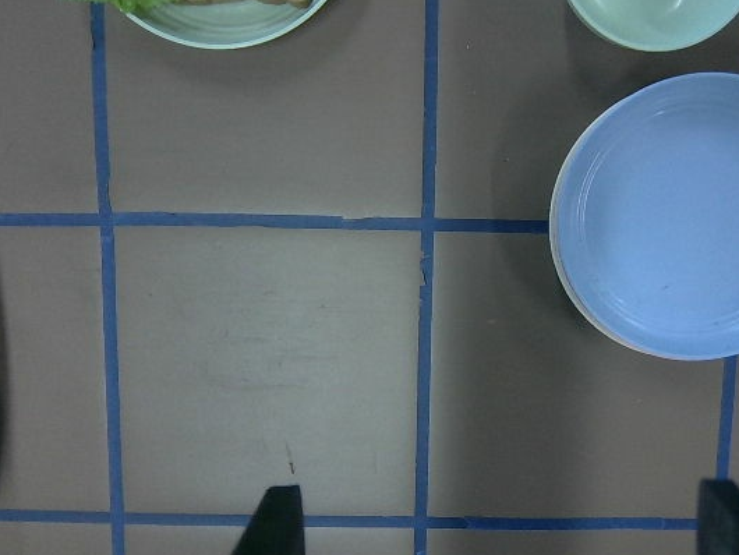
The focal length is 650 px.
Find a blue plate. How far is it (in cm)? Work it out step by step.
Position in the image: (700, 207)
Endpoints: (701, 74), (701, 359)
Size in pixels = 359 − 74 = 285 px
True size ≈ 20.4 cm
Depth = focal length × true size / size in pixels = 650 × 20.4 / 285 = 46.5 cm
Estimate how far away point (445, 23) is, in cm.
47.5
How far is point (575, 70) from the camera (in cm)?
48.1
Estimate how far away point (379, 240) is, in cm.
49.4
